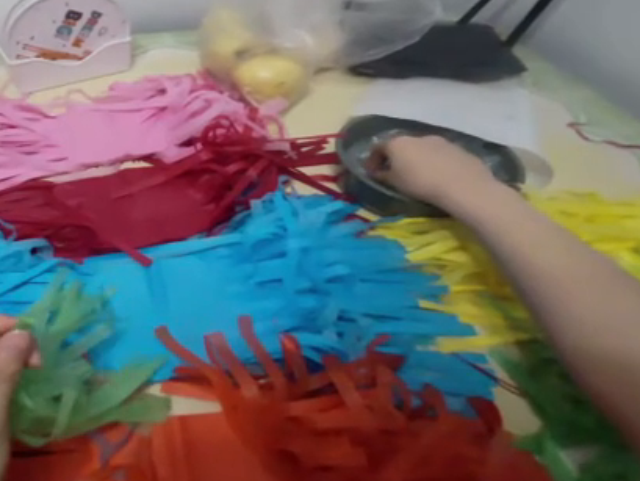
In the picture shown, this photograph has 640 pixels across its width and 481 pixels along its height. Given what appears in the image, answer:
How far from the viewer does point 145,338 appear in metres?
0.396

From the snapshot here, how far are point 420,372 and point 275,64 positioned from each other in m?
0.405

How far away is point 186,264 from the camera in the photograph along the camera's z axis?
435 mm

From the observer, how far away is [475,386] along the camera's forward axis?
466mm

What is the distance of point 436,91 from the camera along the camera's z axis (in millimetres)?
673

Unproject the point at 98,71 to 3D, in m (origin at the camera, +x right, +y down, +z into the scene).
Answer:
(-0.270, -0.287, 0.571)

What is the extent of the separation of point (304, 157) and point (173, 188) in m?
0.160

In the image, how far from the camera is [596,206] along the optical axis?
58.1 centimetres

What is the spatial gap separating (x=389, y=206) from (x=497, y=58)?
40.2 cm

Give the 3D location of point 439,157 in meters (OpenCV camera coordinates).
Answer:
(0.095, -0.095, 0.480)

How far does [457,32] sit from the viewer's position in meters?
0.765

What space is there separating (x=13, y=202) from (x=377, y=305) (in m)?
0.343

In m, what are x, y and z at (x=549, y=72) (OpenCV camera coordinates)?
(0.310, -0.322, 0.825)

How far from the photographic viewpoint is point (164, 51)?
2.089ft

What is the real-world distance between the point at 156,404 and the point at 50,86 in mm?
491

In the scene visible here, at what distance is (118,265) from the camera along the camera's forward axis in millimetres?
420

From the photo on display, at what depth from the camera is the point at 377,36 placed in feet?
2.051
